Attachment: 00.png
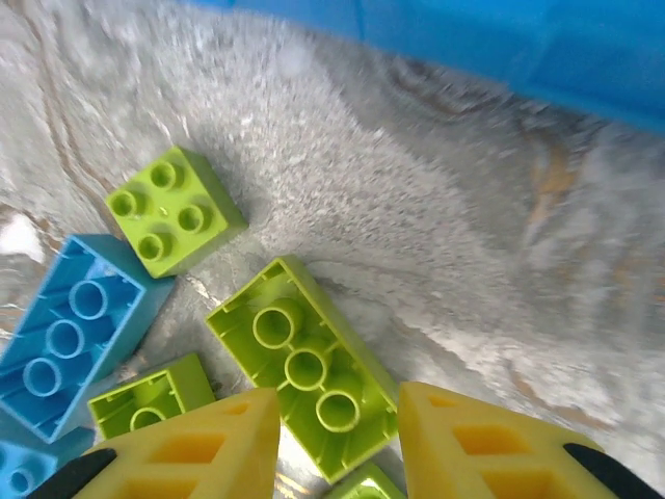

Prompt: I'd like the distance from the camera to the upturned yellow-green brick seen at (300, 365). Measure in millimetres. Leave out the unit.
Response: 126

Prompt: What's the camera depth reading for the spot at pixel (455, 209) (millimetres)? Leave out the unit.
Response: 136

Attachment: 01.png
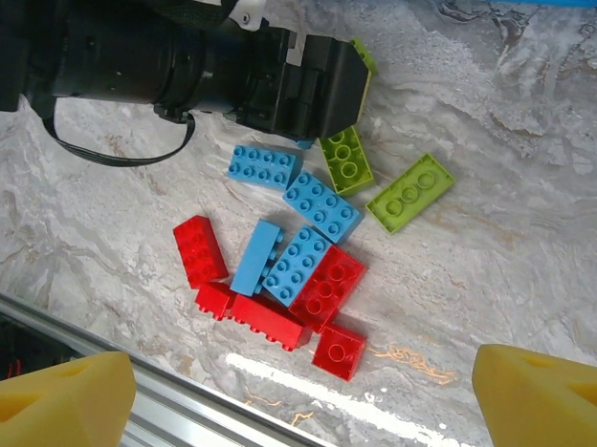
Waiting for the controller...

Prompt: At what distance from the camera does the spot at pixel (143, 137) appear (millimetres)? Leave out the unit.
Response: 422

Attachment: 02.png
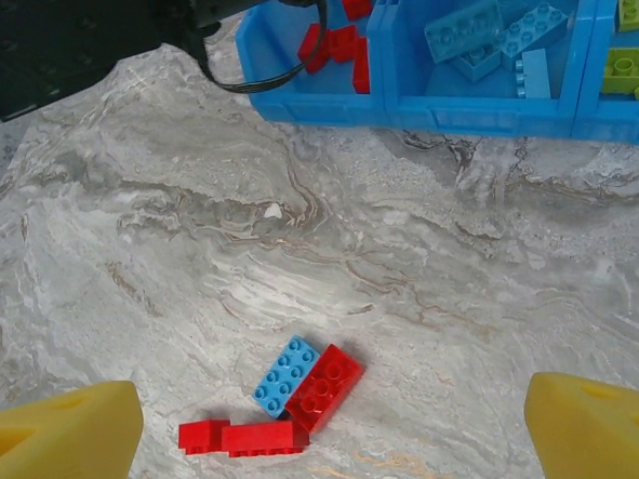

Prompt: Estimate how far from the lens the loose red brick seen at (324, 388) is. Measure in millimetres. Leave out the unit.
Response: 338

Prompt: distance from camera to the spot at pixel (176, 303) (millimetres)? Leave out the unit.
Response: 453

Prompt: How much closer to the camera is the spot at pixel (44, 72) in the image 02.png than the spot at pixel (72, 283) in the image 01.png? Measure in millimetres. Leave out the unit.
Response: 266

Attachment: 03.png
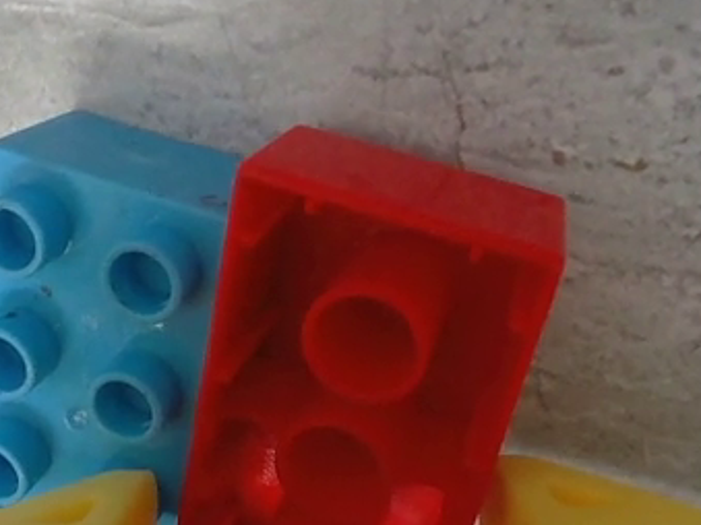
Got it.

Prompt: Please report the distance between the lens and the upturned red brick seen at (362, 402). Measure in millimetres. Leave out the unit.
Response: 82

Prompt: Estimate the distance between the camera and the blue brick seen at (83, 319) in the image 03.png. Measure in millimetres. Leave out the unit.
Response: 93

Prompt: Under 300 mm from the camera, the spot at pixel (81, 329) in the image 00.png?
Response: Yes.

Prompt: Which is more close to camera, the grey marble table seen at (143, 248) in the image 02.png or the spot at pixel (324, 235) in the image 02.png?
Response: spot at pixel (324, 235) in the image 02.png

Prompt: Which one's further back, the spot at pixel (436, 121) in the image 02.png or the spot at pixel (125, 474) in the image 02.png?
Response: spot at pixel (436, 121) in the image 02.png

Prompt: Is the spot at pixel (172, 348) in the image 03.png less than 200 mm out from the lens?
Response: Yes.

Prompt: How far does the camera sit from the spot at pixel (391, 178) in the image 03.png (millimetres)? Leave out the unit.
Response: 83

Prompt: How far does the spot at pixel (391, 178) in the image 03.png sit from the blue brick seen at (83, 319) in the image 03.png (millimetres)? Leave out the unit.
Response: 39

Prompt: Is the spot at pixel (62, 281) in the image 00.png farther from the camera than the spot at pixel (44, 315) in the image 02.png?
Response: No.

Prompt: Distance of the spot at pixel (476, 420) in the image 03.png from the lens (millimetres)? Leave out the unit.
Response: 83

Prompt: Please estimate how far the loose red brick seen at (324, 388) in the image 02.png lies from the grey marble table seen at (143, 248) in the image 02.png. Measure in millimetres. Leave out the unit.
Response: 292

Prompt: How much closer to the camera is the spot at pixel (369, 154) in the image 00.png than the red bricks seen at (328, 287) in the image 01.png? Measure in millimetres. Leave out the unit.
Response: 156

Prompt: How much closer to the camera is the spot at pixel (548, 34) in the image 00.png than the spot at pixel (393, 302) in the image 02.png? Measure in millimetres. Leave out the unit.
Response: 281

